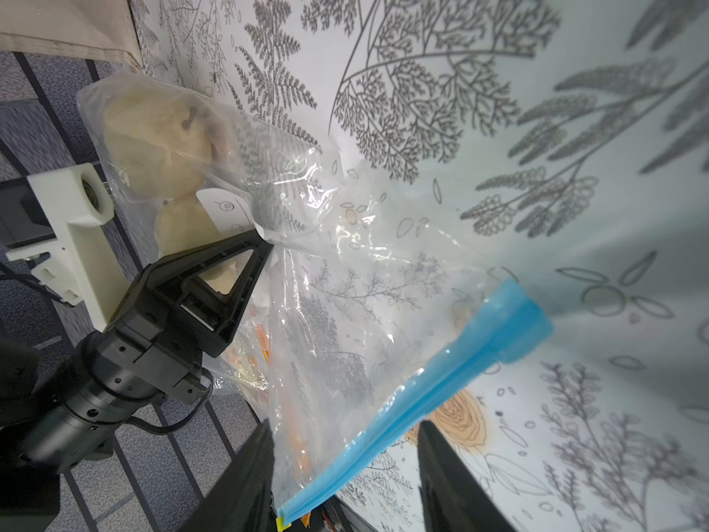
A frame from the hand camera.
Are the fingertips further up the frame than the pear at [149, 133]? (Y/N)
N
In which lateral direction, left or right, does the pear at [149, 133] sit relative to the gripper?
left
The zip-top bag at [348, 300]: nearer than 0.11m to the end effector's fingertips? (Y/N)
Y
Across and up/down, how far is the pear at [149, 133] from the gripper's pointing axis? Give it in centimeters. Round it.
13 left; 7 up
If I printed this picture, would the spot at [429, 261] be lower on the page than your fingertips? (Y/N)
N
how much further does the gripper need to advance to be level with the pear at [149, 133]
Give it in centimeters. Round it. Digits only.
16
